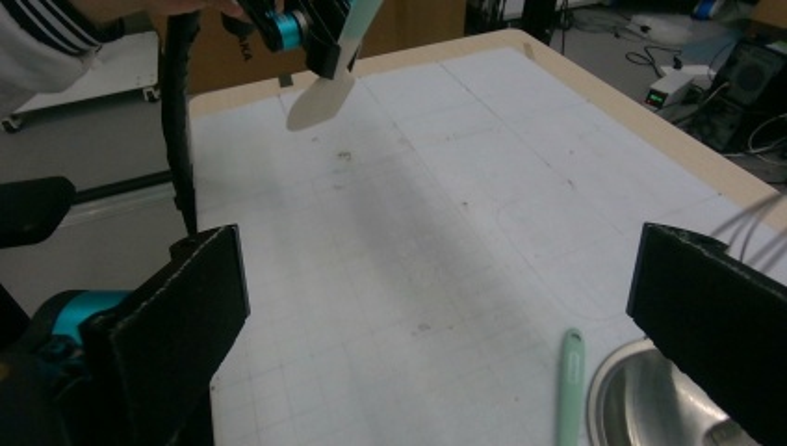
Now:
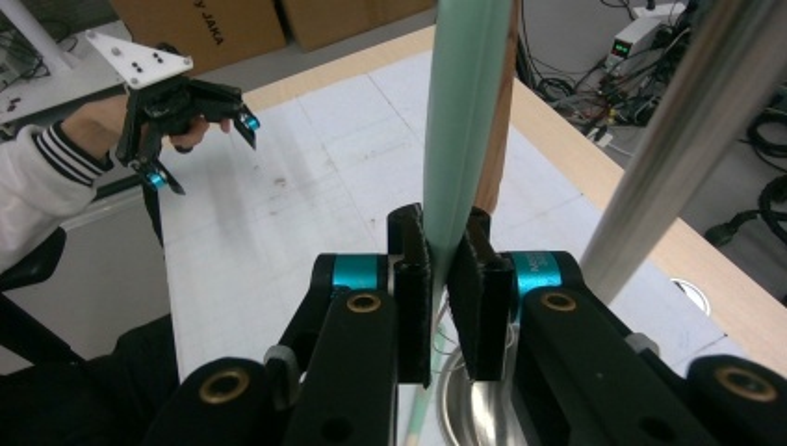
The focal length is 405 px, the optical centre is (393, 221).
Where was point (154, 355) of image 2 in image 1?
hidden
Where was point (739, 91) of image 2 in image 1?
moved
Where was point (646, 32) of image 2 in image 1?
[681, 85]
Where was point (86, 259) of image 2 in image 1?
[74, 260]
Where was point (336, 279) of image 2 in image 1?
moved
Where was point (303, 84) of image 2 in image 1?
[364, 69]
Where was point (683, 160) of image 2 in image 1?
moved
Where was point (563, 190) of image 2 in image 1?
[695, 188]
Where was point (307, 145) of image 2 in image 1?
[375, 122]
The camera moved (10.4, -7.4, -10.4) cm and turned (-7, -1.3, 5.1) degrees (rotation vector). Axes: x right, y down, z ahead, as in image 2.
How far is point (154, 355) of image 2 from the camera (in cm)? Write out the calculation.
In image 1: hidden, so can't triangulate
Estimated depth ≈ 55.6 cm
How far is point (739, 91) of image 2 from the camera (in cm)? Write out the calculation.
In image 1: it moved, so can't triangulate
Estimated depth ≈ 8.3 cm
